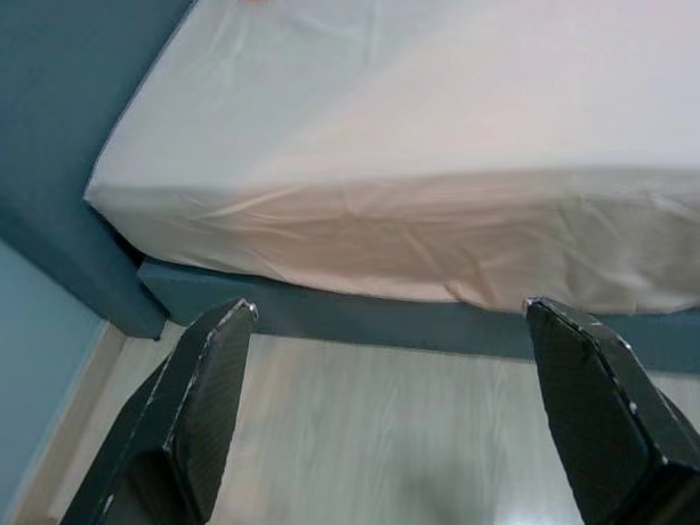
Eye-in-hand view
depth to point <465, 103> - 0.57 metres
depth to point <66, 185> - 0.66 metres
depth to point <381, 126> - 0.58 metres
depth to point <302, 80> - 0.70 metres
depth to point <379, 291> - 0.66 metres
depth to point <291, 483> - 0.75 metres
